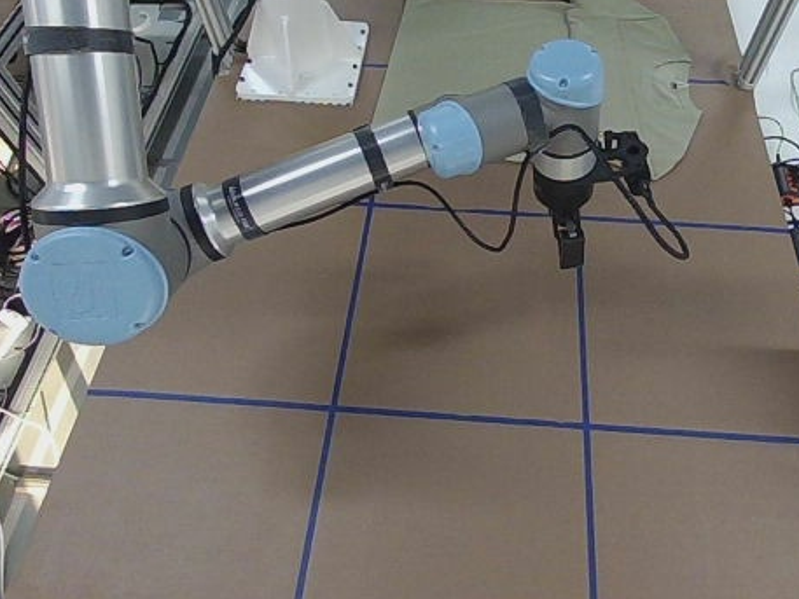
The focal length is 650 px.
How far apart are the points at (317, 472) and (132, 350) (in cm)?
38.4
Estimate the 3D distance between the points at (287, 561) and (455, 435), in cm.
29.1
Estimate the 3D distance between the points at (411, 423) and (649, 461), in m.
0.367
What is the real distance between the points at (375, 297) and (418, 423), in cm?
23.9
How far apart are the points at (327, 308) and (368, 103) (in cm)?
50.3
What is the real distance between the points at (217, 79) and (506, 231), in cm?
75.1
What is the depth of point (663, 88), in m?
1.438
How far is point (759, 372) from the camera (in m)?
1.058
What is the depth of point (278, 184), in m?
0.741
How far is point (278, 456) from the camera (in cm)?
98.0
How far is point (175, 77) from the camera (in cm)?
253.0
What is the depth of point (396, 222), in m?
1.229
